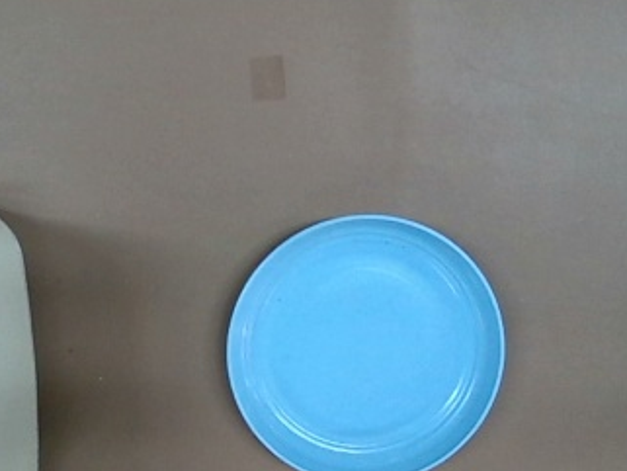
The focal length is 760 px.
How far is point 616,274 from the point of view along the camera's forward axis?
574 millimetres

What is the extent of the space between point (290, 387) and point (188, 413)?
0.260ft

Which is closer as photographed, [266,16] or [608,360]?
[266,16]

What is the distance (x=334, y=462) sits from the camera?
555 mm

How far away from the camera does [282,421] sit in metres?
0.55

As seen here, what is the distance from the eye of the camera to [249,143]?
545 millimetres

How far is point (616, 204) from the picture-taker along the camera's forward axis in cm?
57.0

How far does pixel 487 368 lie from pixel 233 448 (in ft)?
0.65

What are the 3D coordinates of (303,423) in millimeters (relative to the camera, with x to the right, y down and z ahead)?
(-7, 140, 557)

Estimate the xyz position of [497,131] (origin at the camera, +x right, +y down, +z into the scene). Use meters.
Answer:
(0.131, -0.073, 0.559)

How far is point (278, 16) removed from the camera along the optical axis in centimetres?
54.0

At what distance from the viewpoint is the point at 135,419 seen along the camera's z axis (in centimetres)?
55.4

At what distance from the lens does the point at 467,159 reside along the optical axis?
0.56 metres

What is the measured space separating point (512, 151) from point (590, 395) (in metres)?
0.20

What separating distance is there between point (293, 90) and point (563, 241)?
0.740ft

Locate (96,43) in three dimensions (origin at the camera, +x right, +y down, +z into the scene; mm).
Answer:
(-152, -134, 531)

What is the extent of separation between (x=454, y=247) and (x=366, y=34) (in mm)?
162

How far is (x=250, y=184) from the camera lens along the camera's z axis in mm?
547

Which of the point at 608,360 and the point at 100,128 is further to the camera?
the point at 608,360

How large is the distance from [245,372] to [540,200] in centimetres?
24.8
